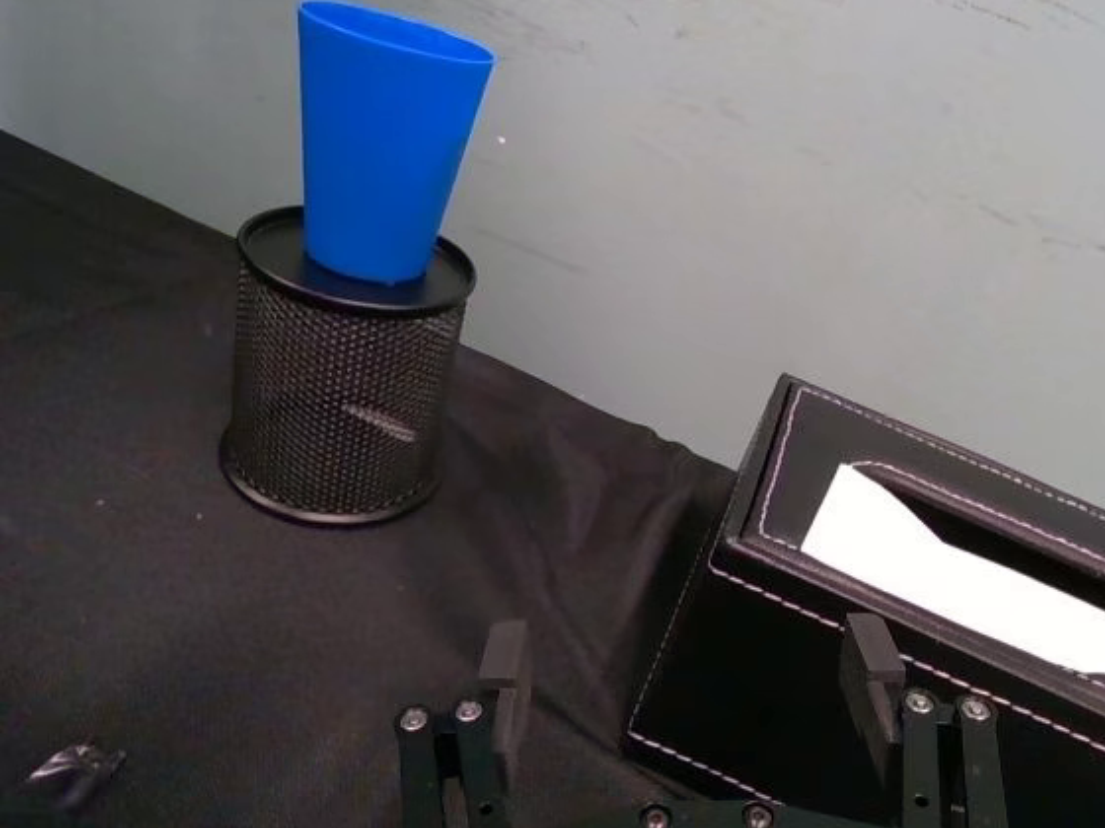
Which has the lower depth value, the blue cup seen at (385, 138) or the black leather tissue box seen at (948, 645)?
The black leather tissue box.
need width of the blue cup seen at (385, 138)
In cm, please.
About 5.0 cm.
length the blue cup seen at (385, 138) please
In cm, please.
About 9.4 cm.
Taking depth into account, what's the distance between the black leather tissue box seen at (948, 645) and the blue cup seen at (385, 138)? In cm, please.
About 21.8 cm.
